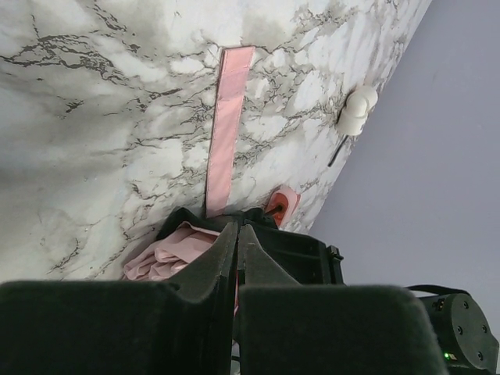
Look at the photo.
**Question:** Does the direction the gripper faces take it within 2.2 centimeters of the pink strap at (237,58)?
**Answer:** no

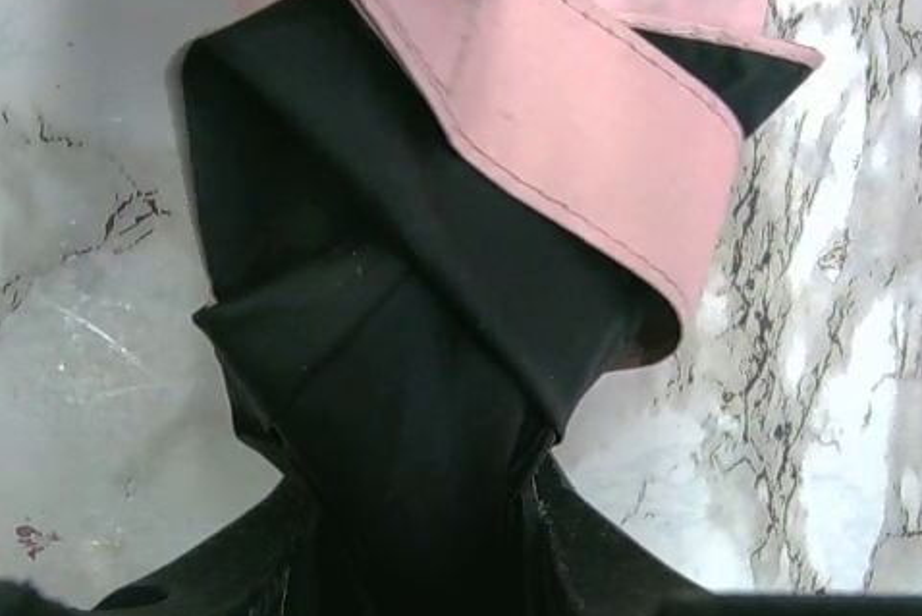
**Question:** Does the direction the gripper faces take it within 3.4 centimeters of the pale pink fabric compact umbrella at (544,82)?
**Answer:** no

